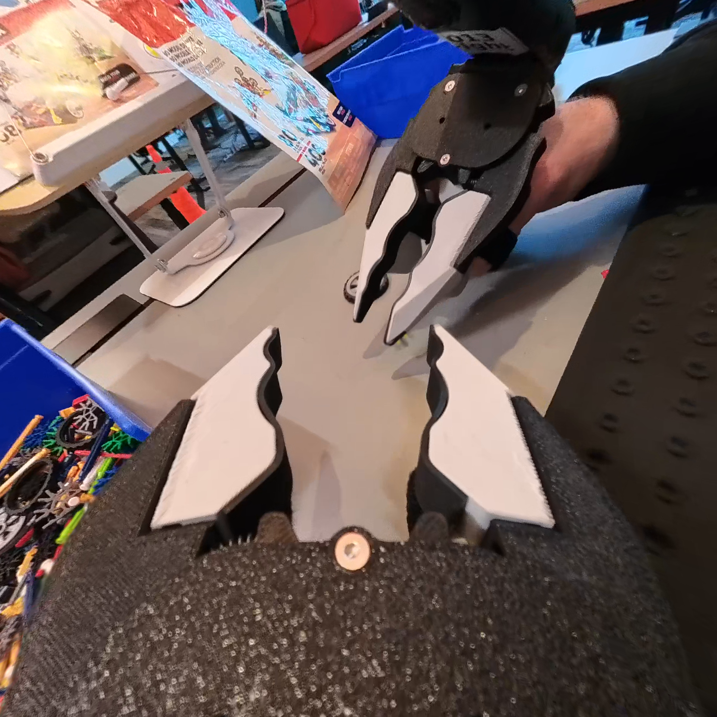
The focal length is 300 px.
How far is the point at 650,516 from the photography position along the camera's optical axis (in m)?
0.120

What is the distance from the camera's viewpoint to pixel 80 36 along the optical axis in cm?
33.3

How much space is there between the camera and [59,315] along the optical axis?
3.633 feet

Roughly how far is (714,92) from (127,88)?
0.515 m

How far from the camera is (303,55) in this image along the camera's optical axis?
2.172m

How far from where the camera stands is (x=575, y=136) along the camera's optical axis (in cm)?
17.9

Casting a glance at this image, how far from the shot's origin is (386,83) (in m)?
0.443

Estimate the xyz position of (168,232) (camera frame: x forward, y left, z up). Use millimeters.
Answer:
(3260, 2062, 1366)

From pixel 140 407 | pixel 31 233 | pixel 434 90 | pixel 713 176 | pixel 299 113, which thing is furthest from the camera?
pixel 31 233

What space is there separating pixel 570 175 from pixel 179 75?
42.5cm

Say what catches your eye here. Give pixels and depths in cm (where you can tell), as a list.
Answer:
- tilted printed sheet (271, 93): 38.9 cm
- black studded mat (640, 388): 14.8 cm
- white stand (209, 252): 45.4 cm
- small black toy wheel (351, 289)

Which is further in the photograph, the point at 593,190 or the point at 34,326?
the point at 34,326

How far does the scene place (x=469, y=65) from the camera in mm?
167

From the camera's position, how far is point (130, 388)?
1.077 ft

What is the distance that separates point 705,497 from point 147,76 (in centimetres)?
58.9

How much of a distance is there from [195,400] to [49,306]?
1462 mm

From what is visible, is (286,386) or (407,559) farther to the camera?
(286,386)

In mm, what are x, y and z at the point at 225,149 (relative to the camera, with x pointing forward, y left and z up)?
(4506, 1989, 3130)
